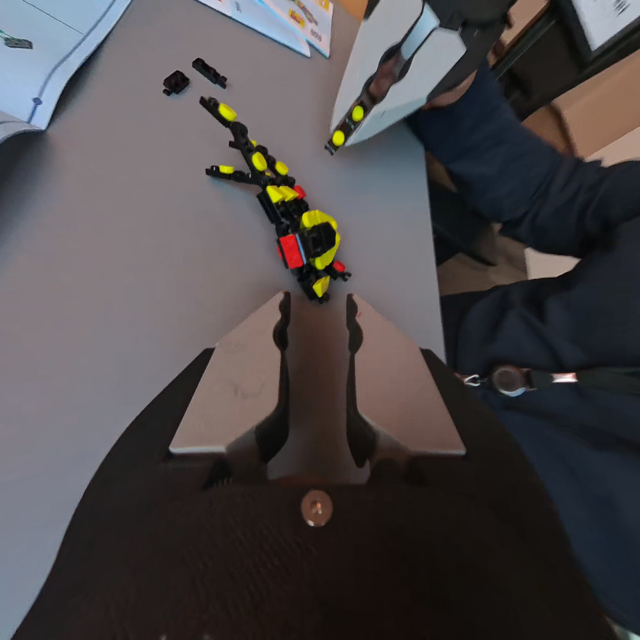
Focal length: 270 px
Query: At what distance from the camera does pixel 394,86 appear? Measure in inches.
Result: From the lens, pixel 394,86 is about 7.2 in away.
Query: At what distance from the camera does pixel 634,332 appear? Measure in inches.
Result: From the lens, pixel 634,332 is about 8.1 in away.
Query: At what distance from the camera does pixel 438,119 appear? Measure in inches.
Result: From the lens, pixel 438,119 is about 12.3 in away.
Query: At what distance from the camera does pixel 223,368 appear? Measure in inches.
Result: From the lens, pixel 223,368 is about 3.4 in away.
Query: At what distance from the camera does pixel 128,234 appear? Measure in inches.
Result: From the lens, pixel 128,234 is about 5.2 in away.
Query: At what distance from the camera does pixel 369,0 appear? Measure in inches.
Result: From the lens, pixel 369,0 is about 6.7 in away.
